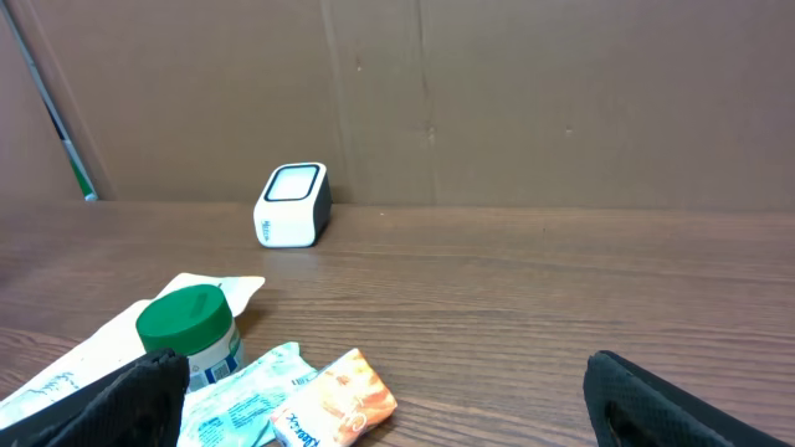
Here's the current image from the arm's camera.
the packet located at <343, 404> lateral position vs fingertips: 35 millimeters left
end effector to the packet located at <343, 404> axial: 125 millimeters
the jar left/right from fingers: 155 millimeters left
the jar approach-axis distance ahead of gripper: 167 millimeters
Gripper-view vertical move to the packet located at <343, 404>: Down
